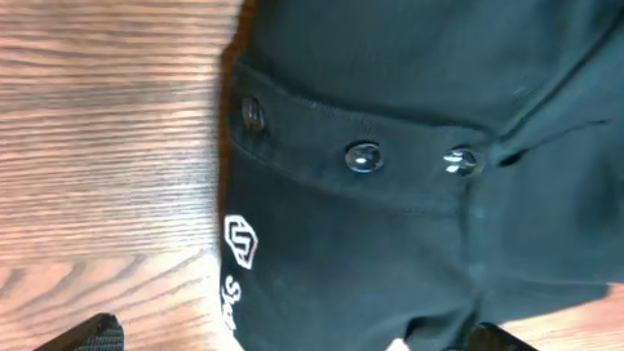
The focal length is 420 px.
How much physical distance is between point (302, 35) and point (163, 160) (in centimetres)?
9.4

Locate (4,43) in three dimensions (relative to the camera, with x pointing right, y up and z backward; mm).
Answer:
(-117, 50, -155)

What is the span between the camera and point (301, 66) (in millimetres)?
135

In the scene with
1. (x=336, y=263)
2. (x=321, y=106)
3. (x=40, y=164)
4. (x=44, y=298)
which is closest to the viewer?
(x=321, y=106)

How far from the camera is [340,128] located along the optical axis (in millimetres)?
135

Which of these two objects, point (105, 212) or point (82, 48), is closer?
point (82, 48)

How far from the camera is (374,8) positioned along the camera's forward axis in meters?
0.125

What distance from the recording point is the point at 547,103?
137 millimetres

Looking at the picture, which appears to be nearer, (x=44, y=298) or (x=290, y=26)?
(x=290, y=26)

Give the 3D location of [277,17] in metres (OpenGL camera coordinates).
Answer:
(-0.011, 0.051, -0.135)

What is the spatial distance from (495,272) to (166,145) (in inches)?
5.92

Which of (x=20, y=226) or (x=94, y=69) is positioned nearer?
(x=94, y=69)

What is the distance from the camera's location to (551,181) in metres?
0.157

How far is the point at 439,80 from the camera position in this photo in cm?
13.0

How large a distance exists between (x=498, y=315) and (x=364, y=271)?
0.096m

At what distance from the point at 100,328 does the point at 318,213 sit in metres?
0.083

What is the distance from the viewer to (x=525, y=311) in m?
0.213

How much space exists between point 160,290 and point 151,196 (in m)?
0.063

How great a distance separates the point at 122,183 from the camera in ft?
0.632

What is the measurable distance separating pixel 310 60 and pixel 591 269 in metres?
0.142

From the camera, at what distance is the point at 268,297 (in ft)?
0.549

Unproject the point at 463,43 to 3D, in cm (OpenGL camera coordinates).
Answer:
(4.5, 3.9, -12.7)

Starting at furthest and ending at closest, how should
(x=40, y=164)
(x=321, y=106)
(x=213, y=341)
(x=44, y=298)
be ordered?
(x=213, y=341) > (x=44, y=298) > (x=40, y=164) > (x=321, y=106)
